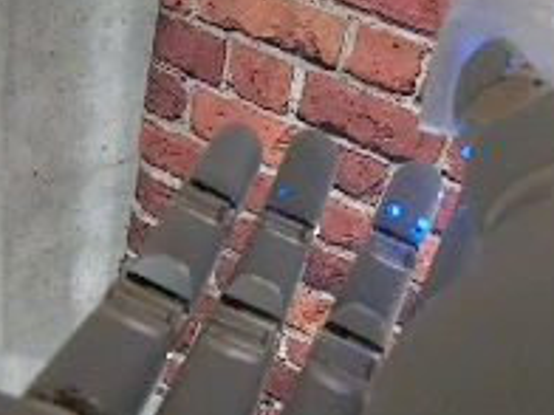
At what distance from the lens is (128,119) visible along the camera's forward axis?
39.66 inches

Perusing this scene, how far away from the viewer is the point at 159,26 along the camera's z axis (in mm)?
884

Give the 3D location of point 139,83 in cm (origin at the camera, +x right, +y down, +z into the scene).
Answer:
(-19.5, -15.8, 98.6)

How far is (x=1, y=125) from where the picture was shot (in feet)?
2.680

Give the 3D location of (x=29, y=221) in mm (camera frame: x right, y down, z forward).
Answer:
(-333, 25, 903)

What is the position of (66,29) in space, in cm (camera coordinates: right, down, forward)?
(-26.0, -19.7, 87.3)

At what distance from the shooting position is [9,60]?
2.636 ft

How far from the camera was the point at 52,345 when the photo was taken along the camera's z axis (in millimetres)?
1032

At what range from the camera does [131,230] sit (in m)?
1.015

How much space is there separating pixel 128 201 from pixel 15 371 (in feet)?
0.958

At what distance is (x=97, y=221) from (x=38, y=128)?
206 mm

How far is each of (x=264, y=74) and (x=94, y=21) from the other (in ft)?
0.821

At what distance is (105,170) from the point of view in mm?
1031

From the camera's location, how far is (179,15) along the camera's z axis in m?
0.865

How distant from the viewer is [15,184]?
863 mm
